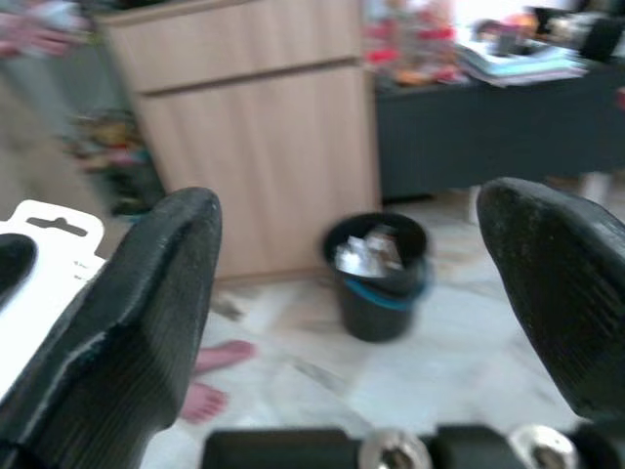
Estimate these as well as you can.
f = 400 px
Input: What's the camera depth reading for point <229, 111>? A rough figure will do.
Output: 0.95 meters.
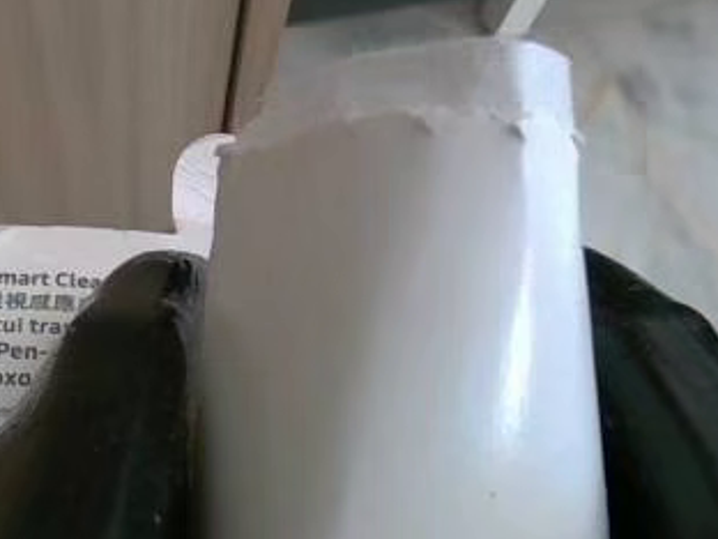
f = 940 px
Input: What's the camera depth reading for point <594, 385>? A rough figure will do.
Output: 0.07 meters.
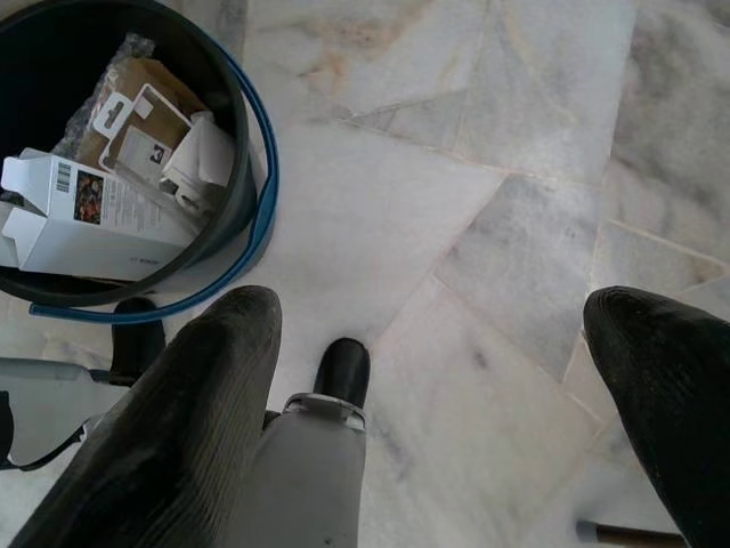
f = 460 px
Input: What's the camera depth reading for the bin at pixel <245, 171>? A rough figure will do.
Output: 0.43 meters.
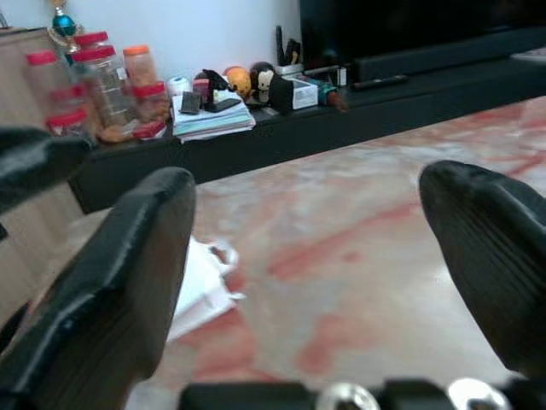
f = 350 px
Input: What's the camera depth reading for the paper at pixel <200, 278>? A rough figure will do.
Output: 0.23 meters.
